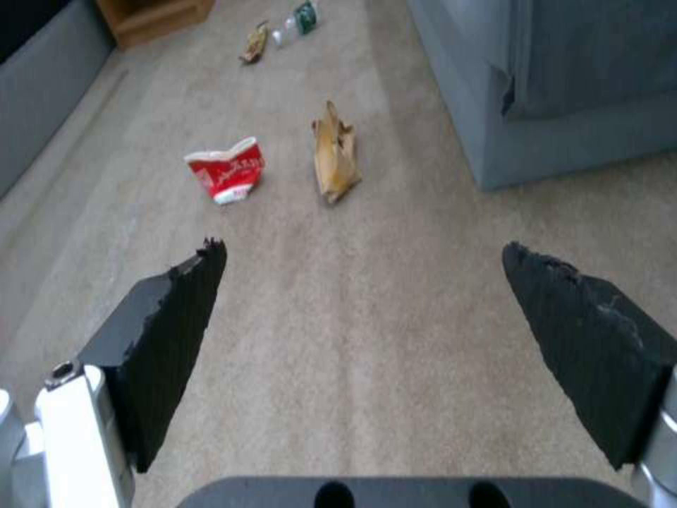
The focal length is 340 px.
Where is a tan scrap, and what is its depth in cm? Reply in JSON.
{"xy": [333, 151], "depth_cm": 65.1}
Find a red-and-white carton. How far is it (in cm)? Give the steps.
Position in the image: (227, 170)
Opposite edges: (200, 181), (264, 163)
Span in pixels = sqrt((264 - 200)^2 + (181 - 163)^2) = 66 px
True span ≈ 14.7 cm
Distance from the camera = focal length * true span / span in pixels = 340 * 14.7 / 66 = 75.7 cm
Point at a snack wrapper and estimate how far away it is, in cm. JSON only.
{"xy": [256, 43], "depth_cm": 117.4}
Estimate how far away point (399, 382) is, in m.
0.440
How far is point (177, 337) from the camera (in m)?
0.087
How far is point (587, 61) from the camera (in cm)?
38.2
